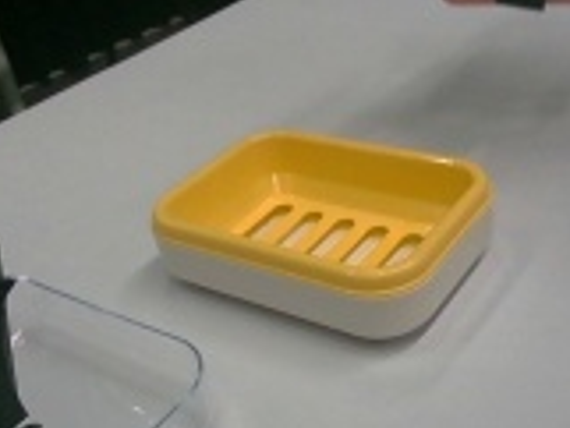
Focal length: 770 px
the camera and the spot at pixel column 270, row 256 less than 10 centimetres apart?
Nope.
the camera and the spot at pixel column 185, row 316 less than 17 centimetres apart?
Nope.
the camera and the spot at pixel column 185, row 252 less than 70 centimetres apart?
Yep.
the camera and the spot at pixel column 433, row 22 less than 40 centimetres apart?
Nope.
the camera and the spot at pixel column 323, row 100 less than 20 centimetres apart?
Nope.
